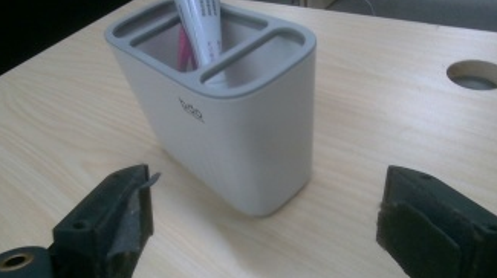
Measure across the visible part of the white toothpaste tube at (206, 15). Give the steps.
Real span ~ 2.5 cm
Edges: (183, 23), (219, 12)
Span in pixels = sqrt((219 - 183)**2 + (23 - 12)**2) = 38 px
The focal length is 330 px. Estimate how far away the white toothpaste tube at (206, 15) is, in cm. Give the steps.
Depth = focal length * real span / span in pixels = 330 * 2.5 / 38 = 21.7 cm
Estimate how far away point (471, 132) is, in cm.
26.6
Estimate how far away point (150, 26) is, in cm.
23.0
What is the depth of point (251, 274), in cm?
21.7
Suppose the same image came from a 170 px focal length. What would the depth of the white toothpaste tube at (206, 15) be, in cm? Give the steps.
Depth = focal length * real span / span in pixels = 170 * 2.5 / 38 = 11.2 cm
